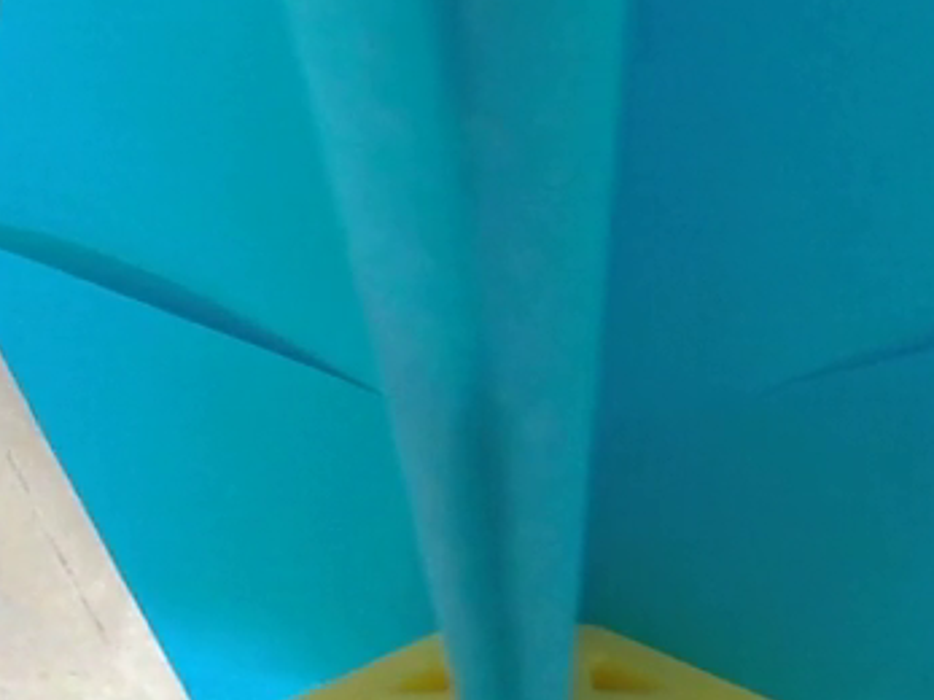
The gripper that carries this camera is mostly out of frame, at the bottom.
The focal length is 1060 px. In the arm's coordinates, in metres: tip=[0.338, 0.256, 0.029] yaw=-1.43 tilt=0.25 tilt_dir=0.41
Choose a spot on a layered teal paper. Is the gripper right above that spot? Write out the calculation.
Layered teal paper: at (628, 133)
Spot straight below the gripper: (535, 623)
Gap right in the image ~ 0.009 m
Gap up in the image ~ 0.047 m
Image right, in the arm's axes = (cos(yaw), sin(yaw)) = (cos(-1.43), sin(-1.43)) = (0.140, -0.990)
Image up, in the arm's axes = (-sin(yaw), cos(yaw)) = (0.990, 0.140)
Move = gap right * image right + gap up * image up = 0.009 * (0.140, -0.990) + 0.047 * (0.990, 0.140) = (0.048, -0.002) m
Target = tip + move = (0.338, 0.256) + (0.048, -0.002) = (0.386, 0.254) m
Length of the move = sqrt(0.048**2 + (-0.002)**2) = 0.048 m
Lined up (within 0.02 m)? 0.048 >= 0.02, so no
